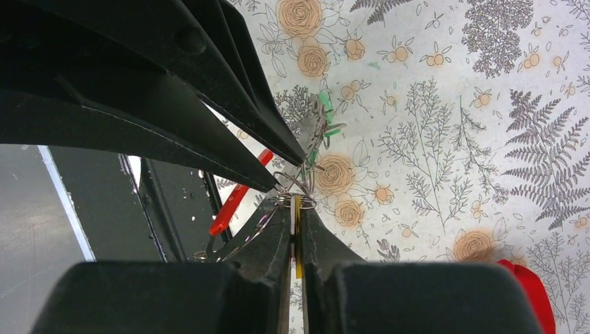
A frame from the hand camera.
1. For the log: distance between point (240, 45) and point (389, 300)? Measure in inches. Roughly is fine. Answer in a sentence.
That's roughly 5 in.
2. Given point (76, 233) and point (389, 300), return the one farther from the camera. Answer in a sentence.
Point (76, 233) is further.
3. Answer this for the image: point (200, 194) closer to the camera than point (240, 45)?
no
